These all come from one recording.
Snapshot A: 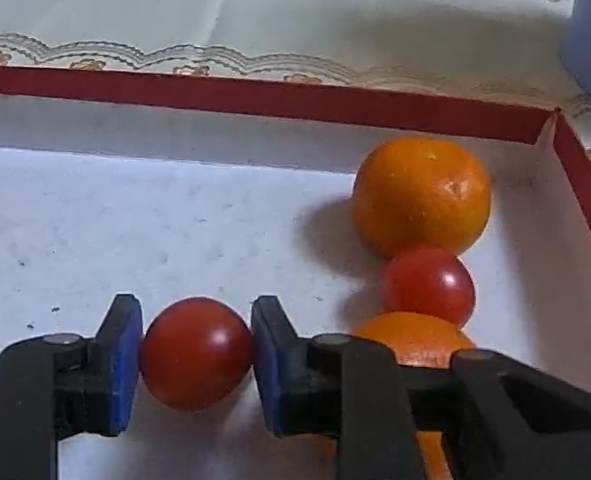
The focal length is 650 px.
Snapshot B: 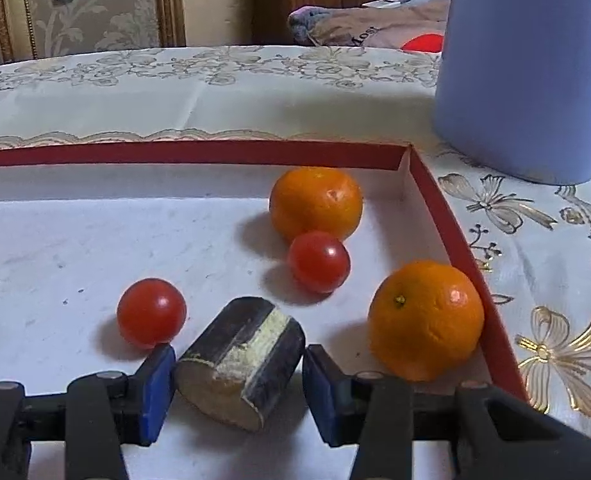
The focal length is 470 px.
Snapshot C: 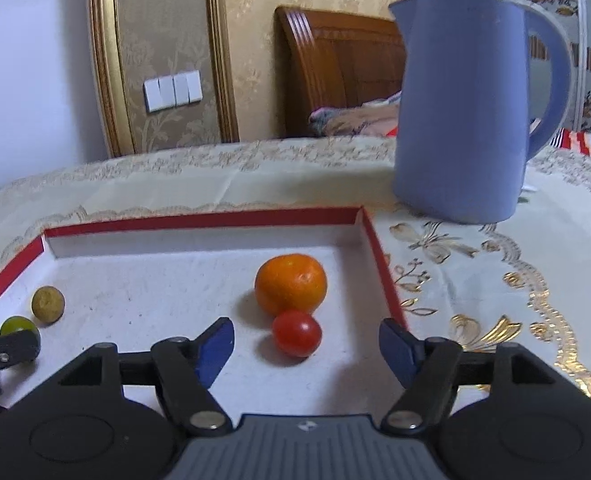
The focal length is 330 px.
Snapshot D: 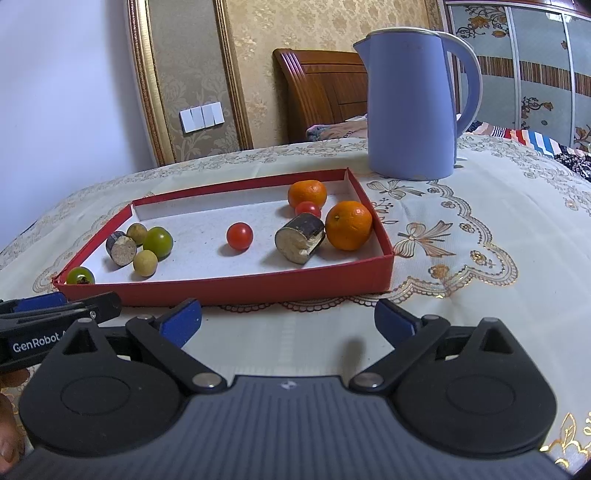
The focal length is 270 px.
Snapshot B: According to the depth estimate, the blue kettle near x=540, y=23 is 0.259 m from the camera.
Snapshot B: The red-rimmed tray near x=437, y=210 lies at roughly 0.218 m from the camera.
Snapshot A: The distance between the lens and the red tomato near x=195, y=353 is 0.127 m.
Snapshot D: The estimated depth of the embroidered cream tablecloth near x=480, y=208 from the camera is 0.273 m.
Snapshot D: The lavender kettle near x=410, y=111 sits 0.333 m from the camera.
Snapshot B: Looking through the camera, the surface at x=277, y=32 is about 1.087 m away.
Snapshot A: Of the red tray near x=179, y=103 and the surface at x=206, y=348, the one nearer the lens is the surface at x=206, y=348.
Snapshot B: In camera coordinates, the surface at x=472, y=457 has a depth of 0.069 m.
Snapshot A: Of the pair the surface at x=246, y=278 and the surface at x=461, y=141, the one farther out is the surface at x=461, y=141.
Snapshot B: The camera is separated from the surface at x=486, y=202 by 0.278 m.
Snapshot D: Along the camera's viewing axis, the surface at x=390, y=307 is 0.113 m out.
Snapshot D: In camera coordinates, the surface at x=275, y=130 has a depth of 1.231 m.
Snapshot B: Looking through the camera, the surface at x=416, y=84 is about 0.445 m away.
